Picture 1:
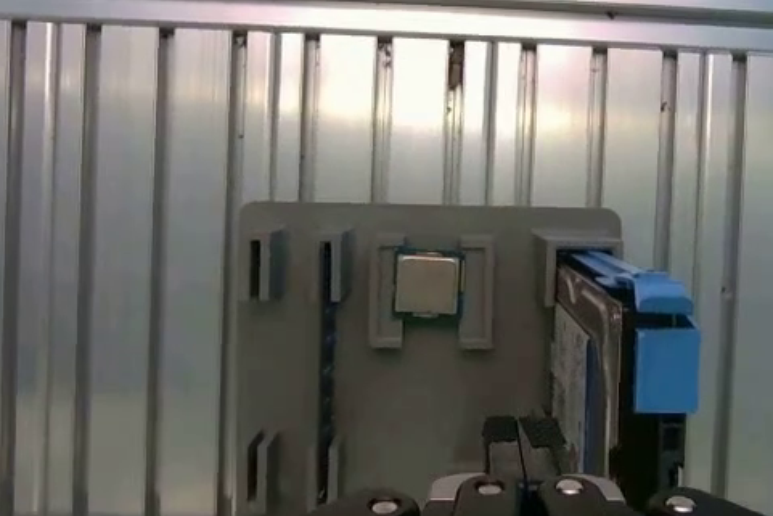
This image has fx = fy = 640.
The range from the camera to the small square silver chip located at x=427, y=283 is 0.33 m.
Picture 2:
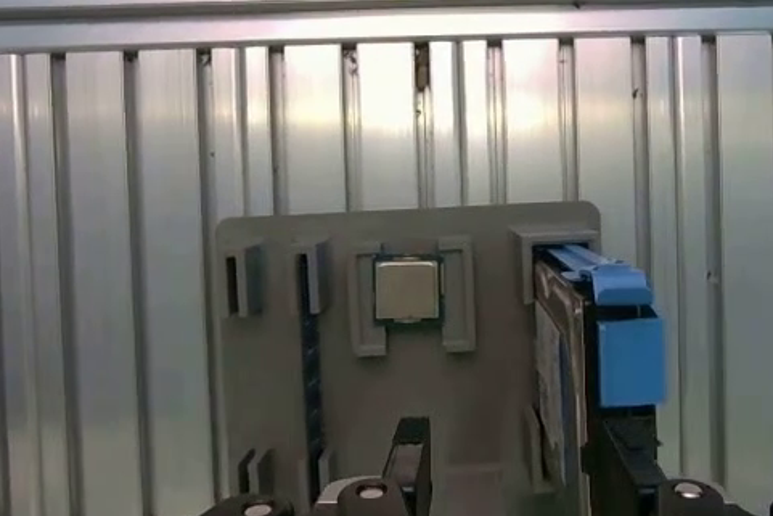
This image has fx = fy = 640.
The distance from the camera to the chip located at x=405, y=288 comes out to 0.33 m.
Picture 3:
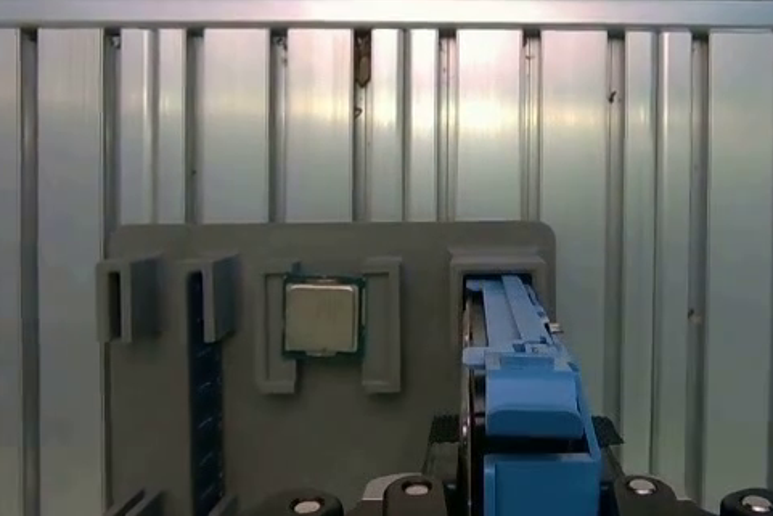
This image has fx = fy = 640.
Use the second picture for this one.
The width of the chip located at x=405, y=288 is 0.03 m.
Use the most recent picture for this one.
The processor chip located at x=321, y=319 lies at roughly 0.28 m from the camera.
